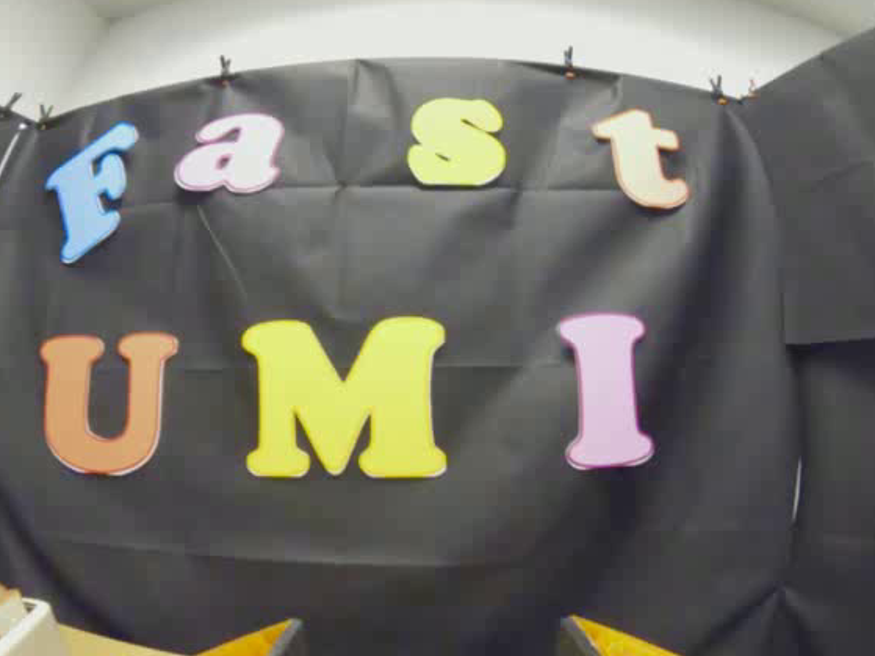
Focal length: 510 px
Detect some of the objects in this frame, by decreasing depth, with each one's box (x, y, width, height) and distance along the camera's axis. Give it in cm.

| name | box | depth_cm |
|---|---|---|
| colorful foam letter | [592, 108, 98, 102] | 88.3 |
| colorful foam letter | [407, 97, 99, 89] | 86.5 |
| colorful foam letter | [557, 313, 97, 157] | 85.2 |
| colorful foam letter | [241, 316, 205, 162] | 84.1 |
| colorful foam letter | [174, 113, 111, 81] | 82.2 |
| colorful foam letter | [45, 122, 93, 143] | 77.3 |
| colorful foam letter | [39, 333, 139, 143] | 76.6 |

